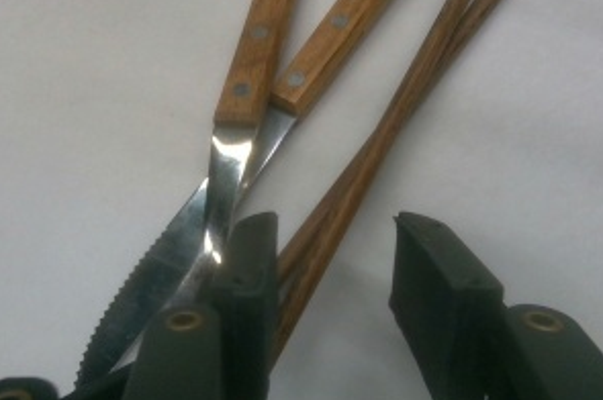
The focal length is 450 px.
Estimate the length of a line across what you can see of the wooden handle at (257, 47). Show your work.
Physical span ≈ 1.4 cm
Edges: (240, 42), (279, 55)
Apparent span = √((279 - 240)² + (55 - 42)²) = 41 px
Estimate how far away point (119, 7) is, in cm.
18.2
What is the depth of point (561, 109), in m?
0.140
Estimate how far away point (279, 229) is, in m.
0.133
